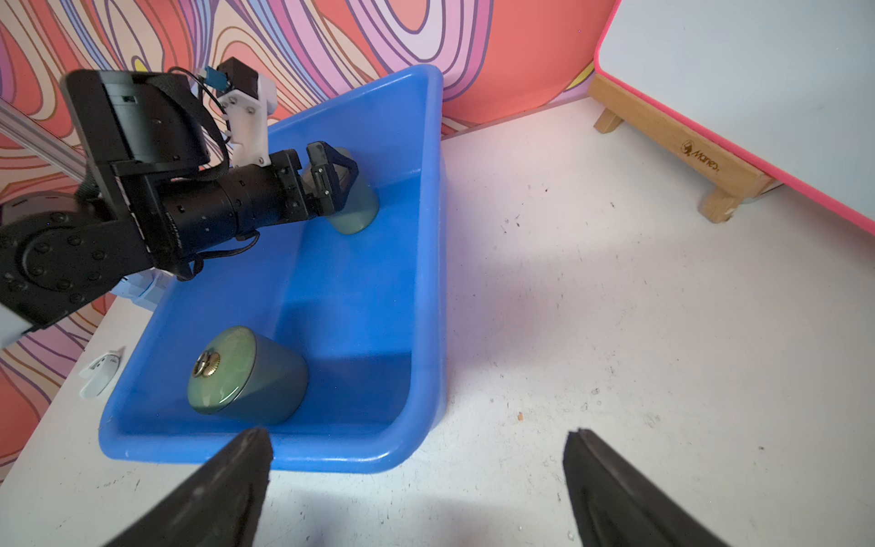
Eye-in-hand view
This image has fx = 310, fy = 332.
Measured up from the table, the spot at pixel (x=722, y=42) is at 4.0 inches.
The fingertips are 7.6 inches off the table.
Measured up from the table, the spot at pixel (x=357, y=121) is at 3.8 inches.
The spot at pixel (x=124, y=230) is 8.6 inches above the table.
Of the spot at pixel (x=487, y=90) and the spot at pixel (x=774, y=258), the spot at pixel (x=487, y=90) is higher.
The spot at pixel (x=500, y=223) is 0.0 inches above the table.
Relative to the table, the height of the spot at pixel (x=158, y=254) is 7.4 inches.
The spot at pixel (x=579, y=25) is 2.7 inches above the table.
